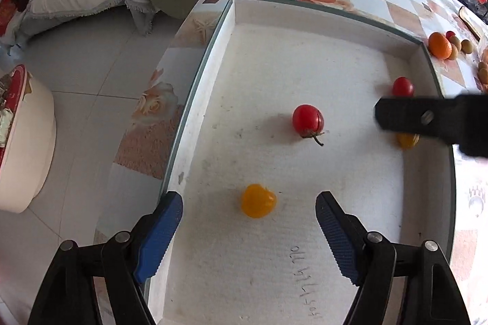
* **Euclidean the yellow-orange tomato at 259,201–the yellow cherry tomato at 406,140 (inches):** 5
